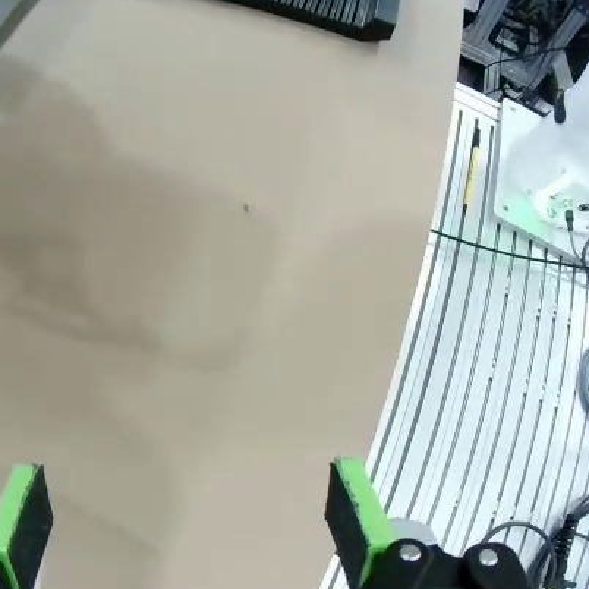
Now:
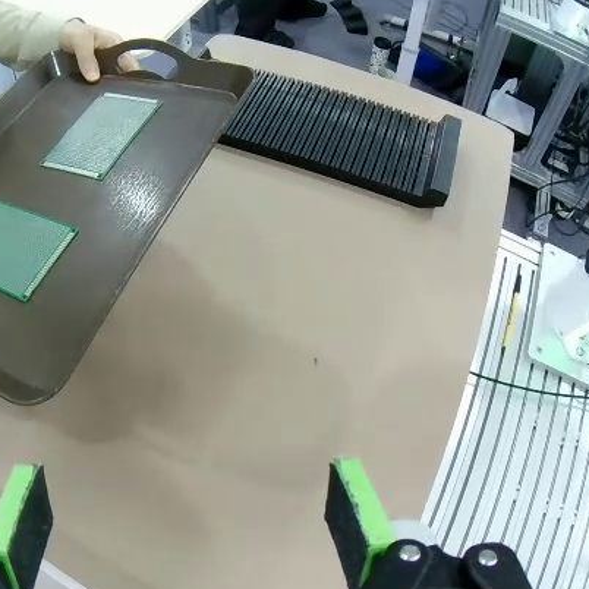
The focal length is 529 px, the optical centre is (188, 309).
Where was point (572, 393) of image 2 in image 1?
[545, 258]
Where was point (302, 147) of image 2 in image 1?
out of view
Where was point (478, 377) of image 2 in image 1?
[439, 235]
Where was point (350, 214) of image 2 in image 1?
[281, 48]
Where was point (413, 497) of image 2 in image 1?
[377, 369]
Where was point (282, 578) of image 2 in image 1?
[221, 476]
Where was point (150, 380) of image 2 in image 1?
[45, 243]
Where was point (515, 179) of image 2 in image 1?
[460, 58]
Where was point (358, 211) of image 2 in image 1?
[289, 45]
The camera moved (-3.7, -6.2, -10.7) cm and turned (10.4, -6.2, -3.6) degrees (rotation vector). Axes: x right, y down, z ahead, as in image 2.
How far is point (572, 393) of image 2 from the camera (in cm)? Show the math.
Same point in image 1: (545, 258)
Lens distortion: too large to triangulate
Estimated depth: about 69.5 cm
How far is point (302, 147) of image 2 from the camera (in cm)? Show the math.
Same point in image 1: out of view, so can't triangulate
Estimated depth: about 75.4 cm
